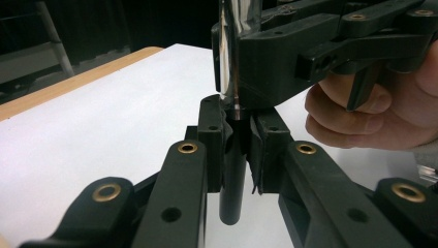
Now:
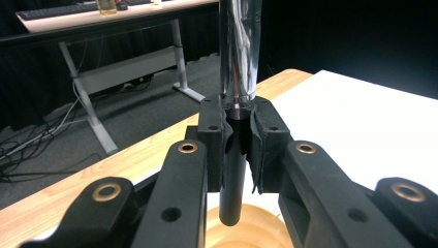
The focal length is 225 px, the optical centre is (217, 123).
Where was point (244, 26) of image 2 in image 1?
moved
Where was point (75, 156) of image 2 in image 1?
out of view
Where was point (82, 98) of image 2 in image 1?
out of view
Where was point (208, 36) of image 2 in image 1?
[100, 31]
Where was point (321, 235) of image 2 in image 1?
on the gripper
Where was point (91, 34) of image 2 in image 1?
out of view
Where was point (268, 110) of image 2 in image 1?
on the gripper
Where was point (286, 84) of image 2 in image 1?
[138, 60]
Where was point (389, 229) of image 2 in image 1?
on the gripper
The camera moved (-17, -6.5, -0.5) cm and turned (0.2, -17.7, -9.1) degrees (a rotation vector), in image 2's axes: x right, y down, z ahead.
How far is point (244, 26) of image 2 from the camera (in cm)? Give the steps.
In image 1: it moved, so can't triangulate
Depth by eye ≈ 8.4 cm
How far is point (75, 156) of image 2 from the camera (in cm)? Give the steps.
In image 1: out of view, so can't triangulate
Depth by eye ≈ 132.8 cm
